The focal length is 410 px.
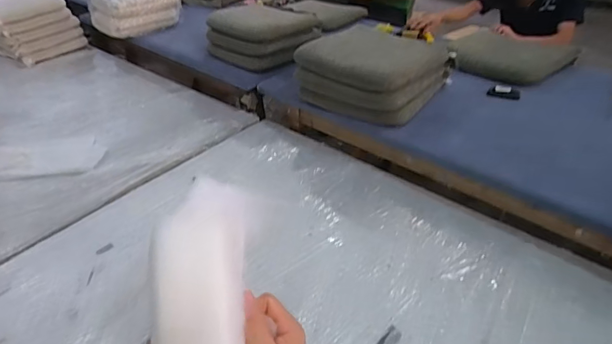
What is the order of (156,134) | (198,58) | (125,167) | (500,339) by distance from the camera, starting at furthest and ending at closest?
(198,58) → (156,134) → (125,167) → (500,339)

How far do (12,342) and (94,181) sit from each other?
2.018 ft

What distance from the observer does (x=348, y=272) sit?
111.5 centimetres

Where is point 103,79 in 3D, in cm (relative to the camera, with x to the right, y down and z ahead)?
(-111.0, -50.7, 216.6)

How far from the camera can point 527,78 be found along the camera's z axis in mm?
1684

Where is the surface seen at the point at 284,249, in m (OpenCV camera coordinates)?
(-0.063, 0.217, 1.161)

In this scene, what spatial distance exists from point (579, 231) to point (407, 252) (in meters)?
0.443

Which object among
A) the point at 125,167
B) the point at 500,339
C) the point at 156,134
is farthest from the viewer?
the point at 156,134

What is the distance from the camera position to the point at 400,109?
1.405 metres

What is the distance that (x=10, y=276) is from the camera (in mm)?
1082

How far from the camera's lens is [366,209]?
1.300 meters

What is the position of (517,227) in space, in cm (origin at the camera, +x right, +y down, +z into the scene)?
(61.3, 16.3, 126.7)

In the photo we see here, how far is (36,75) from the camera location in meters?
2.214

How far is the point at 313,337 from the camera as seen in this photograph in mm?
954

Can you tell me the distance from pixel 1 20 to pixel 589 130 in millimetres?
2800

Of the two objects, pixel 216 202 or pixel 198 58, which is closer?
pixel 216 202

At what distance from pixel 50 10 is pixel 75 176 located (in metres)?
1.509

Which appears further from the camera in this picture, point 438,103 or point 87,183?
point 438,103

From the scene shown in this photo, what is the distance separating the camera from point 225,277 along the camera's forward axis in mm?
362

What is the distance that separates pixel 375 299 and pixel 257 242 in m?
0.351

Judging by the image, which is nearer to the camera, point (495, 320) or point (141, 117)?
point (495, 320)

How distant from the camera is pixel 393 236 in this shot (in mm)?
1209

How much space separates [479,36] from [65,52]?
7.531 ft
